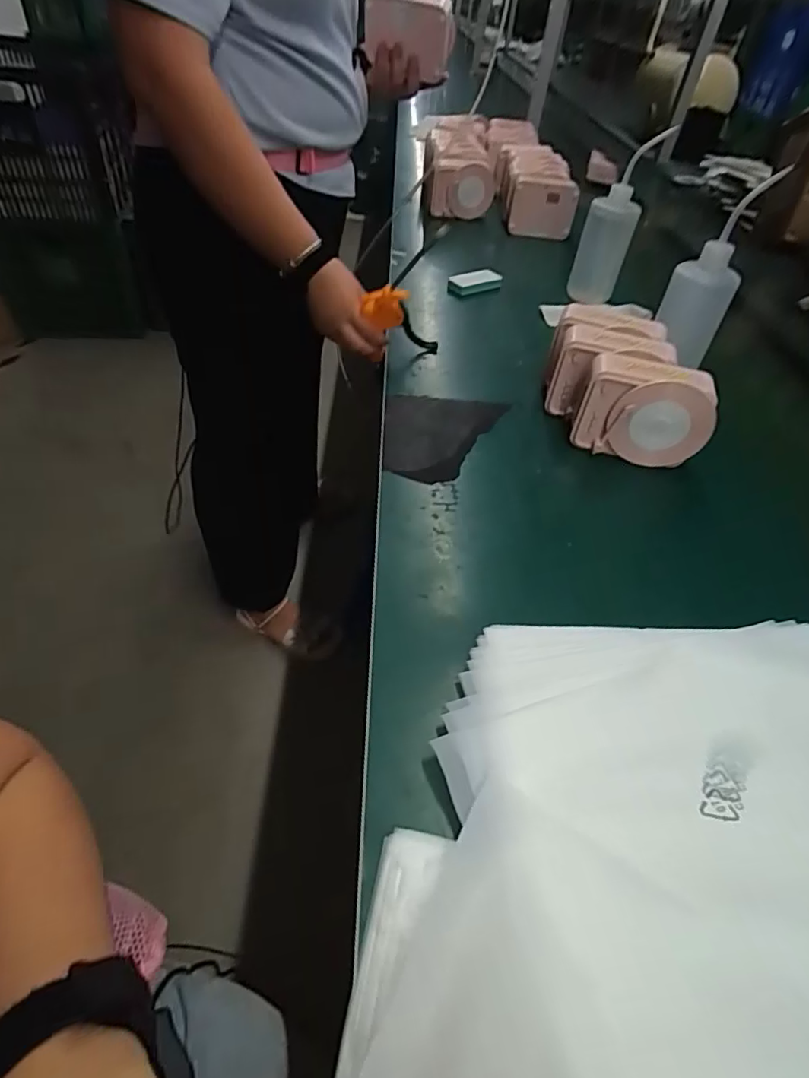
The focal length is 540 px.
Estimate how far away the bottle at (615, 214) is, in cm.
86.6
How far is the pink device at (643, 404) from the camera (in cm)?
59.1
